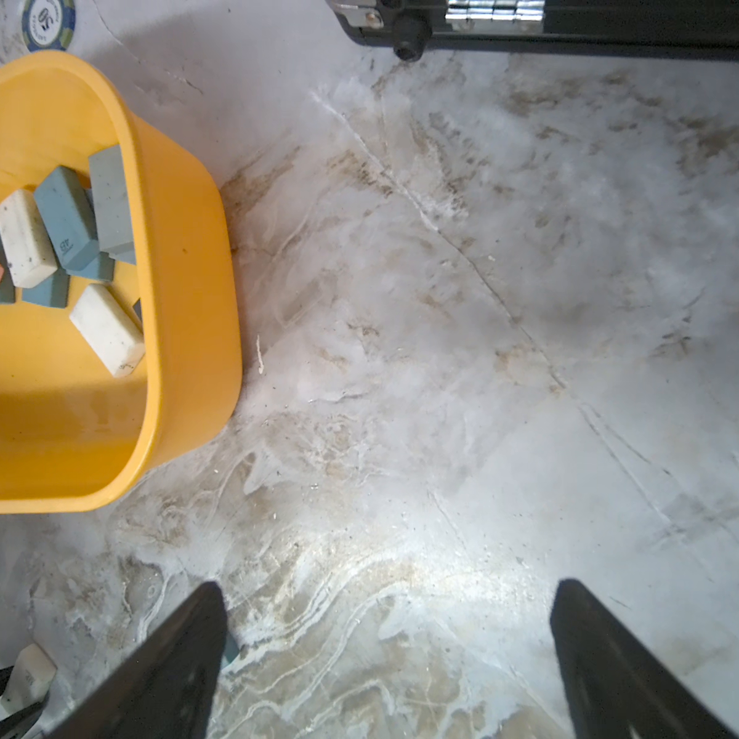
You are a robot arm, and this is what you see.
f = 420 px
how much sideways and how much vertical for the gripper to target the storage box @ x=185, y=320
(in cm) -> In the wrist camera view, aligning the jaws with the storage box @ x=185, y=320 takes a move of 8.1cm left and 3.1cm up.
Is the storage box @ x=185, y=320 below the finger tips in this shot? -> No.
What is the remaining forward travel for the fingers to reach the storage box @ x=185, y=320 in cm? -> The gripper's remaining advance to be level with the storage box @ x=185, y=320 is 8.9cm.
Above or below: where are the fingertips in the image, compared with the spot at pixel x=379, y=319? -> The fingertips appear below the spot at pixel x=379, y=319 in the image.
